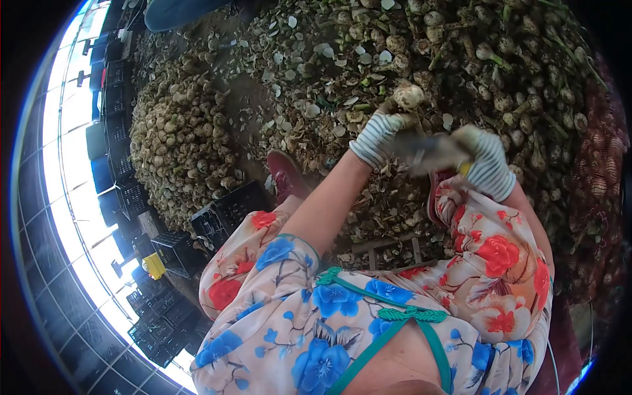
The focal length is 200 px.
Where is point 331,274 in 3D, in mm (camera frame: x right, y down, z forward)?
(2, 93, 238)

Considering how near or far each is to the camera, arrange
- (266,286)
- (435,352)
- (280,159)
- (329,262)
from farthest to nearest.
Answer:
(329,262)
(280,159)
(266,286)
(435,352)

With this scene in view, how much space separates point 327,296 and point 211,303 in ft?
0.717

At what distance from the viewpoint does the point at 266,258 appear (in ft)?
0.897

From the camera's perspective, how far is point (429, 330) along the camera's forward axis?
0.470 feet

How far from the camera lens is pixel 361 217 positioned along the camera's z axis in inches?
24.28

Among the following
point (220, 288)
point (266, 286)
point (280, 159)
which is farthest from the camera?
point (280, 159)

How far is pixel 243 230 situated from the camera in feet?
1.435

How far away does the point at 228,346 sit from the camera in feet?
0.427

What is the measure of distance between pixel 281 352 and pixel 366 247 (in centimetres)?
54.5

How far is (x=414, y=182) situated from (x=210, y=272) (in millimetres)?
538

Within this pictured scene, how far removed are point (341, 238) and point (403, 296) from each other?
507 millimetres

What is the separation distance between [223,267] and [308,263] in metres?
0.179

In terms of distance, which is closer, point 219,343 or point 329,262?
point 219,343

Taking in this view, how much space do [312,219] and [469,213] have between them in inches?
9.64

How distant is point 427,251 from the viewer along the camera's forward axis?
1.918 ft

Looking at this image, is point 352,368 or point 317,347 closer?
point 352,368

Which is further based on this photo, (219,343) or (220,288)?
(220,288)

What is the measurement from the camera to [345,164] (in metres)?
0.312

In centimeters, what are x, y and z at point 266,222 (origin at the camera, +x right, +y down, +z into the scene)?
(-14.9, 5.5, 46.1)

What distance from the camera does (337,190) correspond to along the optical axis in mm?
311

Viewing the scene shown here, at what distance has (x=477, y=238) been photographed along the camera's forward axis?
19.3cm

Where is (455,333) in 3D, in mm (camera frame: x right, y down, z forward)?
(119, 127, 132)
